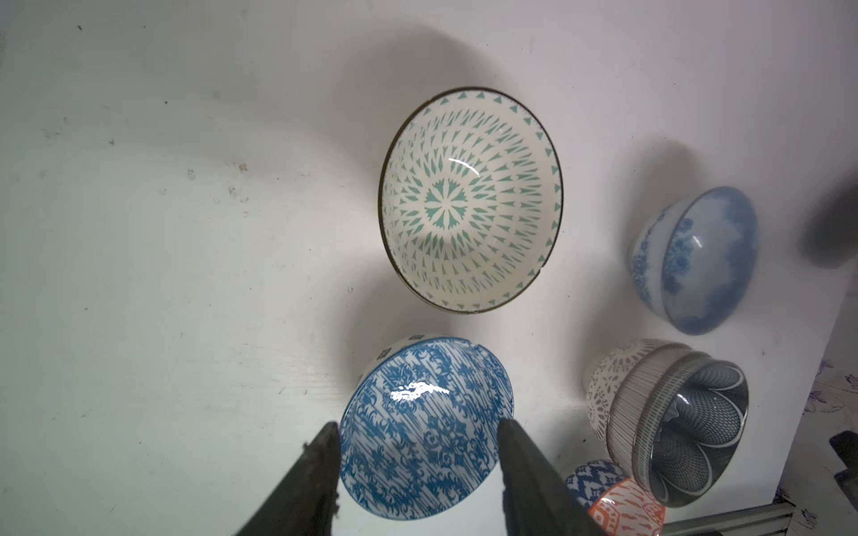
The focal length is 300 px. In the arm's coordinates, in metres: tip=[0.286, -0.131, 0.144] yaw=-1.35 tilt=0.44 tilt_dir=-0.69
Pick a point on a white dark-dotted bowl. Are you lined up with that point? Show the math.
White dark-dotted bowl: pixel (472, 183)
Going straight down, the gripper lands at: (359, 301)
Offset right in the image ≈ 0.083 m
Offset up in the image ≈ 0.078 m
Image right, in the arm's axes = (cos(yaw), sin(yaw)) = (cos(-1.35), sin(-1.35)) = (0.219, -0.976)
Image up, in the arm's axes = (-sin(yaw), cos(yaw)) = (0.976, 0.219)
Move = offset right * image right + offset up * image up = 0.083 * (0.219, -0.976) + 0.078 * (0.976, 0.219) = (0.094, -0.064) m
New position = tip + move = (0.286, -0.131) + (0.094, -0.064) = (0.380, -0.195) m
Distance to move = sqrt(0.094^2 + (-0.064)^2) = 0.114 m
Lined up (within 0.02 m)? 0.114 >= 0.02, so no
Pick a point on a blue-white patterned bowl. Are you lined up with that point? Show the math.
Blue-white patterned bowl: pixel (692, 255)
Going straight down, the gripper lands at: (359, 301)
Offset right in the image ≈ 0.321 m
Offset up in the image ≈ 0.015 m
Image right, in the arm's axes = (cos(yaw), sin(yaw)) = (cos(-1.35), sin(-1.35)) = (0.219, -0.976)
Image up, in the arm's axes = (-sin(yaw), cos(yaw)) = (0.976, 0.219)
Move = offset right * image right + offset up * image up = 0.321 * (0.219, -0.976) + 0.015 * (0.976, 0.219) = (0.085, -0.310) m
New position = tip + move = (0.286, -0.131) + (0.085, -0.310) = (0.371, -0.441) m
Distance to move = sqrt(0.085^2 + (-0.310)^2) = 0.321 m
Lined up (within 0.02 m)? 0.321 >= 0.02, so no
